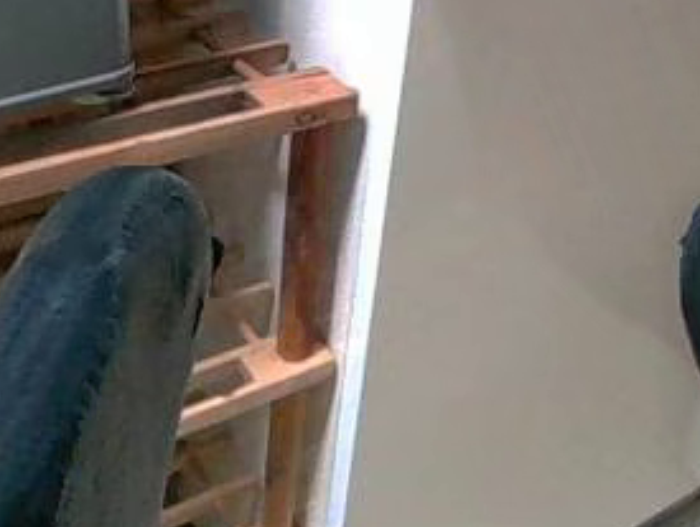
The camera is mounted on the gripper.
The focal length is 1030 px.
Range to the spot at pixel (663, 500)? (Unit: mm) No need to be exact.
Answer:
The depth is 941 millimetres.
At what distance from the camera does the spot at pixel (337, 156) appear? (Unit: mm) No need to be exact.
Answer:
536 millimetres from the camera.
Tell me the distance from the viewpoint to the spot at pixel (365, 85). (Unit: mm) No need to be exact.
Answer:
About 503 millimetres from the camera.
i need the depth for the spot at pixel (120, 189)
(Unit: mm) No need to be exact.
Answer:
89 millimetres.
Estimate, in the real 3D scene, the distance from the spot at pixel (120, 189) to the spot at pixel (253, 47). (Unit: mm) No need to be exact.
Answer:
Around 467 millimetres, point to point.
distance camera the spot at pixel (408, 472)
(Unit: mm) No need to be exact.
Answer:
689 millimetres or so.
